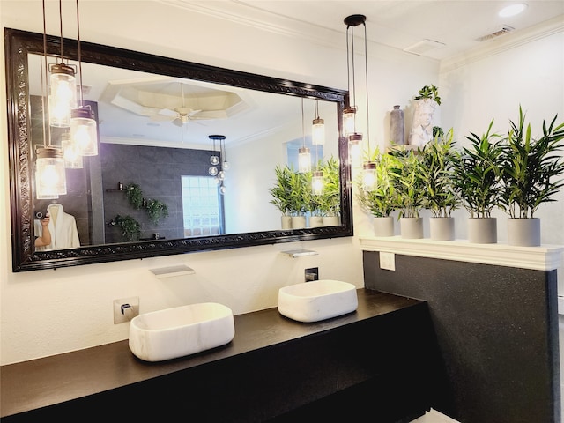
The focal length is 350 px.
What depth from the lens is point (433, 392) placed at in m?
2.15

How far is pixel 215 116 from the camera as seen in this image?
1.98 meters

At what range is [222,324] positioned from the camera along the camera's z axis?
1538mm

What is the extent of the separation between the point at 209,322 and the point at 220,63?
139 centimetres

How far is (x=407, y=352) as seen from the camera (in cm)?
204

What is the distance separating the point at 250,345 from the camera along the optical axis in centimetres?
156

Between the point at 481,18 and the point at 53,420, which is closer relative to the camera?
the point at 53,420

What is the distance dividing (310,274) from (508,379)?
1171 mm

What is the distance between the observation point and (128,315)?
1710 millimetres

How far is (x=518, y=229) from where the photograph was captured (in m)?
1.69

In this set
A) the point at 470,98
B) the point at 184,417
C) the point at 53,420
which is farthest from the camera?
the point at 470,98

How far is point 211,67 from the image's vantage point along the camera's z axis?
6.37ft

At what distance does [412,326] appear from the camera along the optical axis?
81.4 inches

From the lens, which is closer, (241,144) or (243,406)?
(243,406)

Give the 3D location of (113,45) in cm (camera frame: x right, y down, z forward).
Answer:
(-81, -80, 169)

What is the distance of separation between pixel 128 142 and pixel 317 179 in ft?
3.81

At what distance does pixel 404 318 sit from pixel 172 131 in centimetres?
166

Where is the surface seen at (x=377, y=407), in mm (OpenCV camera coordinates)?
(580, 1189, 2131)

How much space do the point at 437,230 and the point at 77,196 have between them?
1909 mm

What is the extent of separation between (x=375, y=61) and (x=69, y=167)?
84.9 inches

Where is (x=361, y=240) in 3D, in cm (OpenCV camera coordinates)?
(57, 20, 250)

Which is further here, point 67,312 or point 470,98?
point 470,98

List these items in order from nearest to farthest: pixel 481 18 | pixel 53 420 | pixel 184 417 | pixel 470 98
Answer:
pixel 53 420 → pixel 184 417 → pixel 481 18 → pixel 470 98
